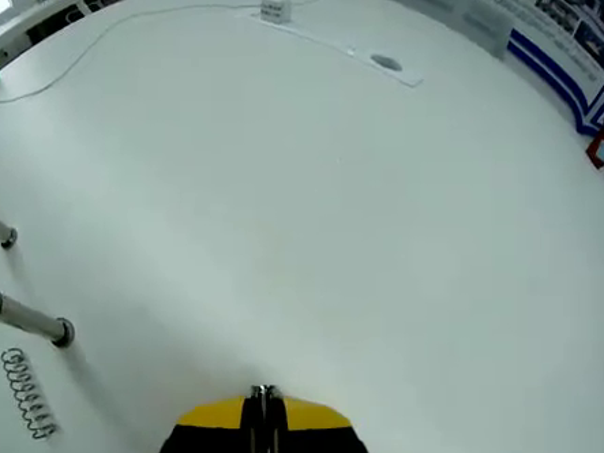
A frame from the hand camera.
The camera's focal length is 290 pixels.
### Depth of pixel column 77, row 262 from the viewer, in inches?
5.0 inches

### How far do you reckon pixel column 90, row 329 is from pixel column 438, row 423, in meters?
0.191 meters

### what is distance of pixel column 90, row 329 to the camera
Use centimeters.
11.1 centimeters

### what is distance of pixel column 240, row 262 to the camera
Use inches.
5.7 inches

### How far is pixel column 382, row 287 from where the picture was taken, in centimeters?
15.0 centimeters

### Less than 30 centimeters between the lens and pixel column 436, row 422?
yes

